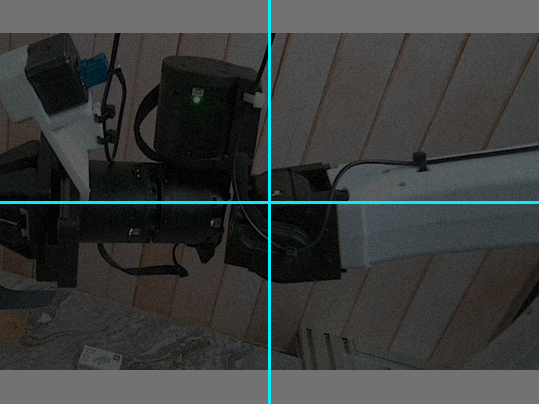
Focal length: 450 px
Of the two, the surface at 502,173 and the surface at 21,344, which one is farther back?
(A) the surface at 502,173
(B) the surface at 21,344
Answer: B
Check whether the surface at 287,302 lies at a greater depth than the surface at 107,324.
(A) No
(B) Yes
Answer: B
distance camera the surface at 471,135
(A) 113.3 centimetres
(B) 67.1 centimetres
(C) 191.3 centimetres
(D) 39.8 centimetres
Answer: B
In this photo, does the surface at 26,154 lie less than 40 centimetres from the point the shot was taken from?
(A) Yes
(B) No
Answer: A
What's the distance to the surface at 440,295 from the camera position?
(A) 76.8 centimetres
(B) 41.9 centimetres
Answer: A
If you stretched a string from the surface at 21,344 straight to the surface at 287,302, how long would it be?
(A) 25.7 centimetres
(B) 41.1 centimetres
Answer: B
